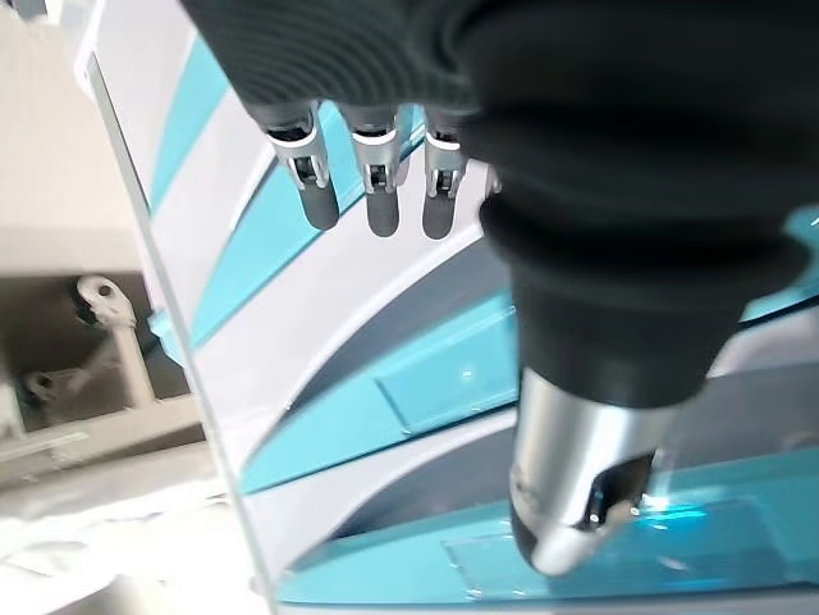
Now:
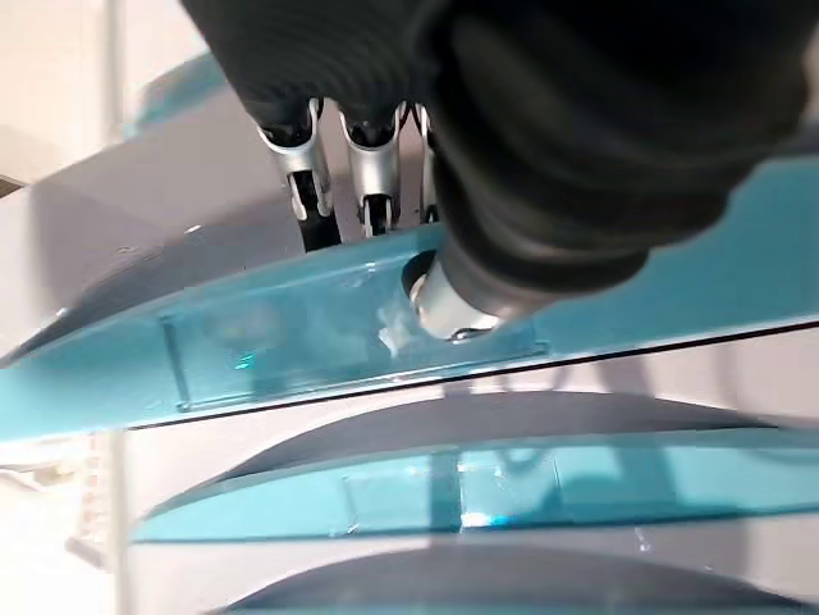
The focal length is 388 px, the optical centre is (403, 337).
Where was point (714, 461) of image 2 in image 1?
out of view
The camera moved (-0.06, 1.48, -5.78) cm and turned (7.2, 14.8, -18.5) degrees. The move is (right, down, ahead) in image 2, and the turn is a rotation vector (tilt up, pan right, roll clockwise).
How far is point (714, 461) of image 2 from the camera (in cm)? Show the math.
In image 1: out of view, so can't triangulate
Depth by eye ≈ 12.4 cm
